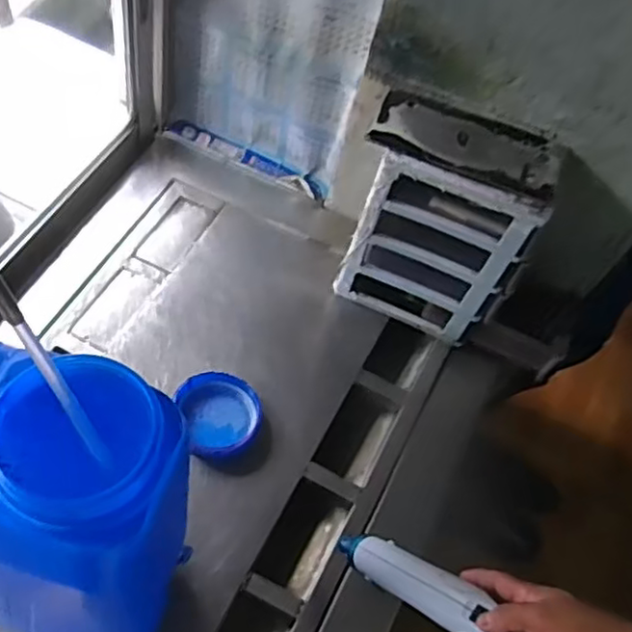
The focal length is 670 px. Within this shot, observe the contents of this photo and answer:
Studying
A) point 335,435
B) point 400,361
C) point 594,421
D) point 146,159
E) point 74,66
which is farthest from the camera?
point 594,421

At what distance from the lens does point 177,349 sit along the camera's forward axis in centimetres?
99.0

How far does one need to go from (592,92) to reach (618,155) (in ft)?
0.302

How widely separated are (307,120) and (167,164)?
0.285 m

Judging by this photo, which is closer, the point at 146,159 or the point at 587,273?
the point at 587,273

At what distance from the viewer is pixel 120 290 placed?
103.8cm

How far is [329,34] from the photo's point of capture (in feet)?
3.457

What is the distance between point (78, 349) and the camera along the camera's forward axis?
947mm

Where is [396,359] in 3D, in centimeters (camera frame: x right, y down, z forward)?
(12.0, 7.8, 109.7)

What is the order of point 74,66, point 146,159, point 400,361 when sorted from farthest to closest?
point 74,66 → point 146,159 → point 400,361

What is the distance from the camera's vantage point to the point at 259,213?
1.188 metres

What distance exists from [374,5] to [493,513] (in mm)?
1126

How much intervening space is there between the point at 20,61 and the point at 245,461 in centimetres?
111.1

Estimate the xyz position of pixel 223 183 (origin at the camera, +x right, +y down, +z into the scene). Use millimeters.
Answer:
(-175, -229, 1230)

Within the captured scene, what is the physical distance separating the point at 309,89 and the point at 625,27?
43.6 cm

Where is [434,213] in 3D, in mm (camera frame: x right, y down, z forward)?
(148, -128, 955)

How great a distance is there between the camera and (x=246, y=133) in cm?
125.5

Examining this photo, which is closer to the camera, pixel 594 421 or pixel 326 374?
pixel 326 374

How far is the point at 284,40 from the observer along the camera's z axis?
3.567 feet

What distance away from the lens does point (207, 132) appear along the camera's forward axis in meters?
1.284

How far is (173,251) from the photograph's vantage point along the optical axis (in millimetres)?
1104

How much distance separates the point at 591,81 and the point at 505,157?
0.400ft

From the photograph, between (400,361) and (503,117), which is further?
(400,361)
